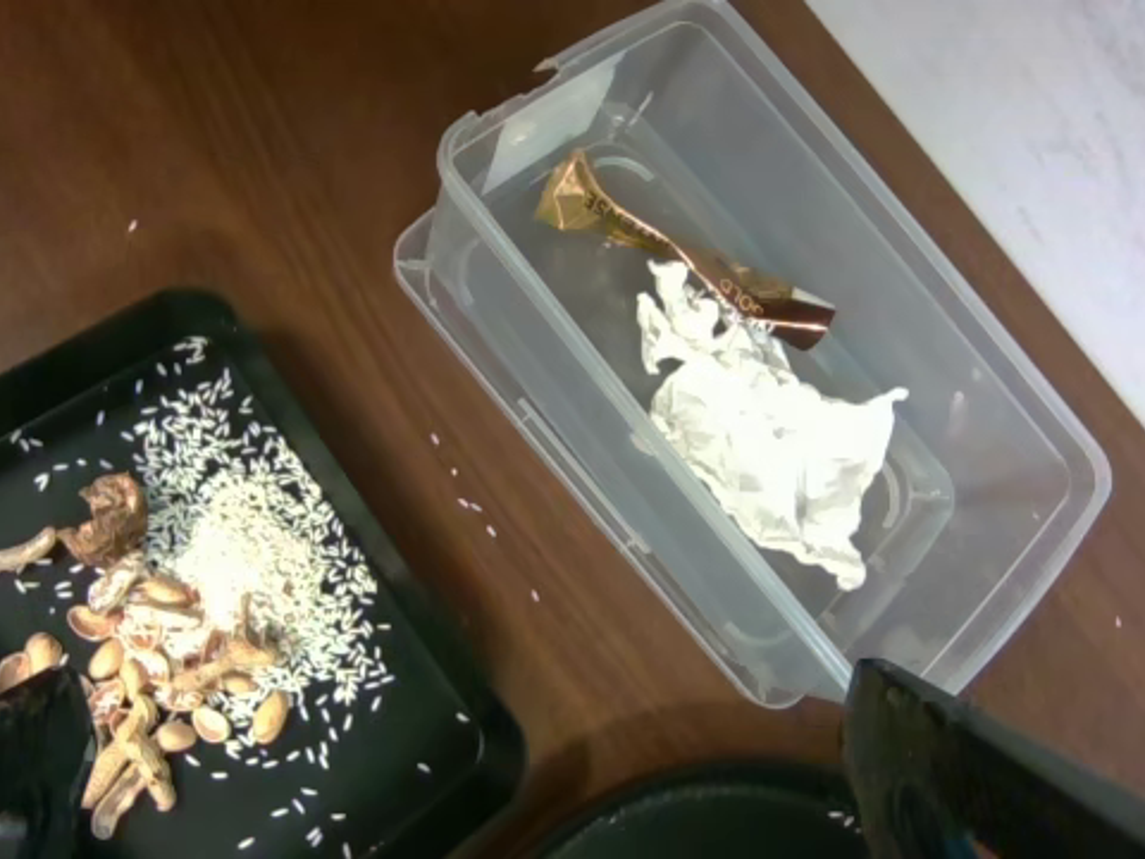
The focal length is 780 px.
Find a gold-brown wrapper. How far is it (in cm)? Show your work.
Location: (576, 206)
Opposite edges: (550, 179), (829, 319)
Apparent span = sqrt((829 - 550)^2 + (319 - 179)^2) = 312 px
Actual span ≈ 16.9 cm
Distance from the camera = focal length * actual span / apparent span = 780 * 16.9 / 312 = 42.2 cm
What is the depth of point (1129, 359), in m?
0.505
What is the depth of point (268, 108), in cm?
42.4
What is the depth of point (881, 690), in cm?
8.7
